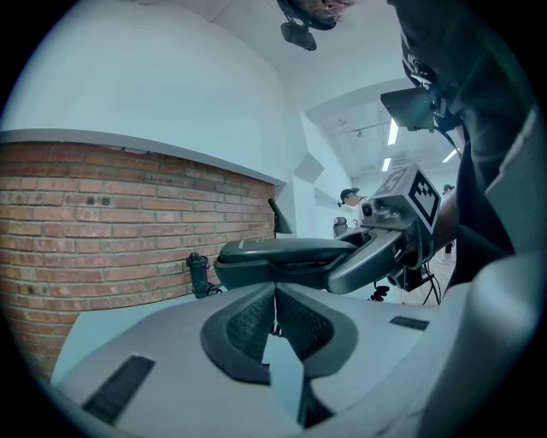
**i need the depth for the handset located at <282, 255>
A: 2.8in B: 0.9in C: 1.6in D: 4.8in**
D: 4.8in

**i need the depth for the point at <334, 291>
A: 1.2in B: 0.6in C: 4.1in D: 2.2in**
C: 4.1in

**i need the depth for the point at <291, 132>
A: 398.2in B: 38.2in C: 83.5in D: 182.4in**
B: 38.2in

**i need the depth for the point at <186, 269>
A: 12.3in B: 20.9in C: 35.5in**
B: 20.9in

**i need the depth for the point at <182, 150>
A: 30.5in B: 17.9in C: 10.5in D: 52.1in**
B: 17.9in

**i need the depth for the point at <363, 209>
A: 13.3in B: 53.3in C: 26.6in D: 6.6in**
D: 6.6in

